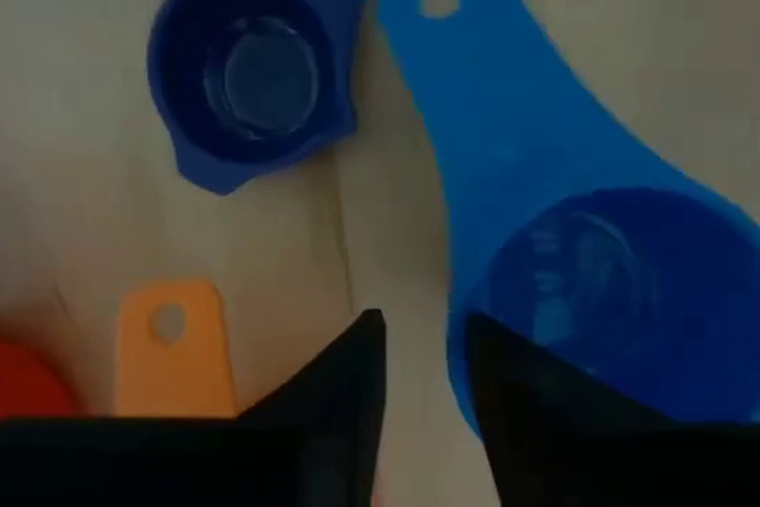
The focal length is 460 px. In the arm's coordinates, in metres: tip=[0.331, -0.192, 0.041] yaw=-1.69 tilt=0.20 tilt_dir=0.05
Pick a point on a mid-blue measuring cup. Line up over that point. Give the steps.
Mid-blue measuring cup: pixel (251, 58)
Where the gripper would land: (427, 292)
Gap right in the picture ≈ -0.053 m
Gap up in the picture ≈ 0.074 m
Picture right, in the arm's axes = (cos(yaw), sin(yaw)) = (cos(-1.69), sin(-1.69)) = (-0.119, -0.993)
Picture up, in the arm's axes = (-sin(yaw), cos(yaw)) = (0.993, -0.119)
Move = gap right × picture right + gap up × picture up = -0.053 × (-0.119, -0.993) + 0.074 × (0.993, -0.119) = (0.080, 0.044) m
Target = tip + move = (0.331, -0.192) + (0.080, 0.044) = (0.411, -0.148) m
Length of the move = √(0.080² + 0.044²) = 0.091 m
Lined up already (within 0.02 m)? 0.091 ≥ 0.02, so no
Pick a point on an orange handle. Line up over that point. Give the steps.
Orange handle: pixel (175, 385)
Where the gripper would land: (427, 292)
Gap right in the picture ≈ -0.068 m
Gap up in the picture ≈ -0.015 m
Picture right, in the arm's axes = (cos(yaw), sin(yaw)) = (cos(-1.69), sin(-1.69)) = (-0.119, -0.993)
Picture up, in the arm's axes = (-sin(yaw), cos(yaw)) = (0.993, -0.119)
Move = gap right × picture right + gap up × picture up = -0.068 × (-0.119, -0.993) + (-0.015) × (0.993, -0.119) = (-0.007, 0.069) m
Target = tip + move = (0.331, -0.192) + (-0.007, 0.069) = (0.324, -0.123) m
Length of the move = √((-0.007)² + 0.069²) = 0.069 m
Lined up already (within 0.02 m)? 0.069 ≥ 0.02, so no
